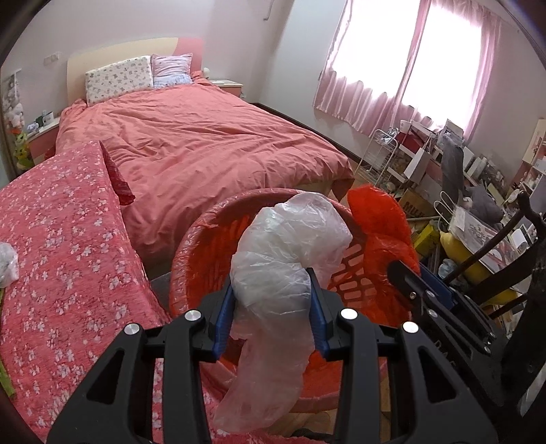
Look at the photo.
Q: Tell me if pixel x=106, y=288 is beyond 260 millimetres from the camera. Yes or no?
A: no
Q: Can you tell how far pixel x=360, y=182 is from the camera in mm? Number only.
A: 1880
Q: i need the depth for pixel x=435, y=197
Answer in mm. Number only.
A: 1291
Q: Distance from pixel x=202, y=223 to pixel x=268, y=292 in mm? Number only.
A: 149
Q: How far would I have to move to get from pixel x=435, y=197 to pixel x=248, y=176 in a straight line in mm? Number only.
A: 1499
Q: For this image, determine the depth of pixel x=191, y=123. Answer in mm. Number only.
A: 986
